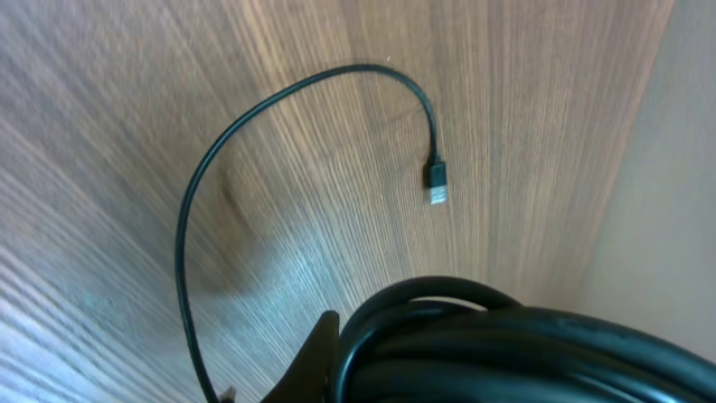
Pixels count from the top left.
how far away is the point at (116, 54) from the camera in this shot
That's 13.1 centimetres.
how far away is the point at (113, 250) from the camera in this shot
That's 16.5 centimetres.
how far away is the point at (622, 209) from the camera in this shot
That's 48.6 centimetres.
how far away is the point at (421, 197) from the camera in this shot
That's 26.8 centimetres.
